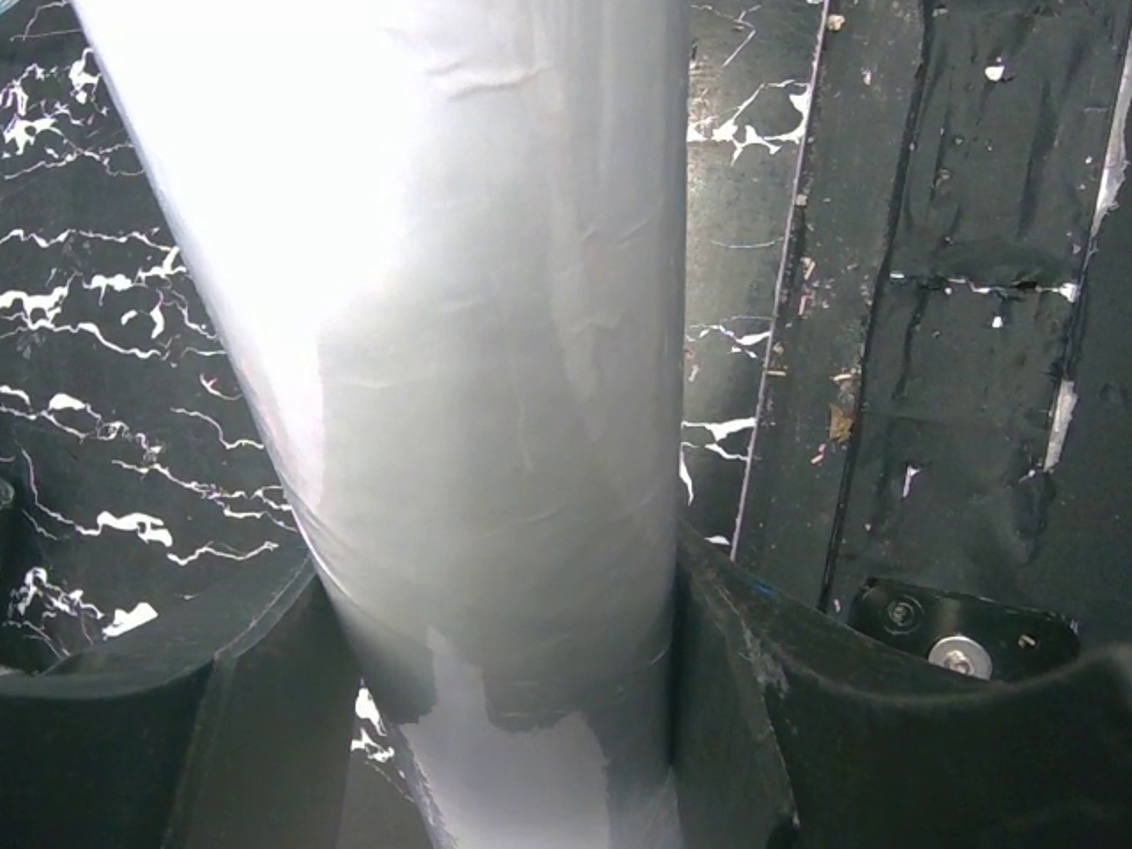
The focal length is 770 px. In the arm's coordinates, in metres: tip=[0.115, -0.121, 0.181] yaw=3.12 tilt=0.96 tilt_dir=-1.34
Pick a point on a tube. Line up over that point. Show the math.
Tube: pixel (413, 154)
Where the gripper would land: (659, 493)
Offset right in the picture: about 0.023 m, ignoring height (the point only appears left of the landing spot because of the viewpoint)
Offset up in the picture: about 0.038 m
Picture right, in the arm's axes = (cos(yaw), sin(yaw)) = (cos(3.12), sin(3.12)) = (-1.000, 0.022)
Picture up, in the arm's axes = (-sin(yaw), cos(yaw)) = (-0.022, -1.000)
Move = offset right * picture right + offset up * picture up = 0.023 * (-1.000, 0.022) + 0.038 * (-0.022, -1.000) = (-0.024, -0.037) m
Target = tip + move = (0.115, -0.121) + (-0.024, -0.037) = (0.091, -0.158) m
Distance to move = sqrt((-0.024)^2 + (-0.037)^2) = 0.044 m
Already lined up (within 0.02 m)? 0.044 >= 0.02, so no
